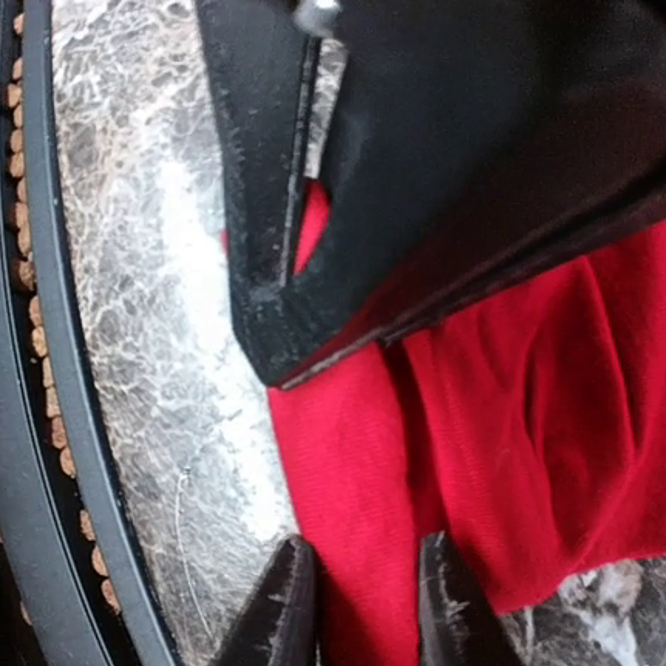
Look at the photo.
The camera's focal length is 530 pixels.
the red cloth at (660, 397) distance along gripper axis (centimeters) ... 2.4
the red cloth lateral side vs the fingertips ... right
